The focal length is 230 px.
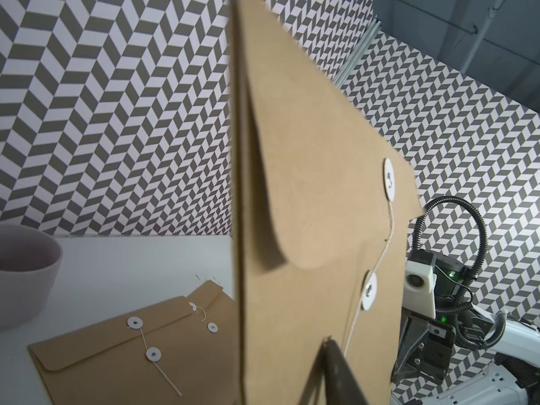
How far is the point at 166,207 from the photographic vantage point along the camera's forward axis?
65.0 centimetres

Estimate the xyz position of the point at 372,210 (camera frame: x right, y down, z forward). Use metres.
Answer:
(0.055, 0.004, 0.115)

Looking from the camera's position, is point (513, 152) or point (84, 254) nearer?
point (84, 254)

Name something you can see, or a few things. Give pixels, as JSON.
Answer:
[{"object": "pale mug", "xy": [0, 277]}]

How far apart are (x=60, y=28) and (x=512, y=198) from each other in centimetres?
109.4

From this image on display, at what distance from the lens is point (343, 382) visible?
63mm

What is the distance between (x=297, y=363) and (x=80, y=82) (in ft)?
1.612

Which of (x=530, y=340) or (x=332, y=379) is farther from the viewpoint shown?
(x=530, y=340)

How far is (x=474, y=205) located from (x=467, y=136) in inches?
8.29

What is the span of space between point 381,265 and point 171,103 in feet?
1.683

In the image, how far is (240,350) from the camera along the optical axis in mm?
55

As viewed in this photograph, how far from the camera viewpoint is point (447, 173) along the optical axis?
0.711 m

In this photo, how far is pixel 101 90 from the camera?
41.4cm

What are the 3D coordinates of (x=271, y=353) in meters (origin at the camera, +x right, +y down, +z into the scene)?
(0.001, 0.040, 0.061)

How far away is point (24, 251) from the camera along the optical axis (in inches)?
14.02

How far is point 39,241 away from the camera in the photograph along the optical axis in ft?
1.177

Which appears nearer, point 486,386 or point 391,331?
point 391,331

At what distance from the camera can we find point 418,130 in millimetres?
756
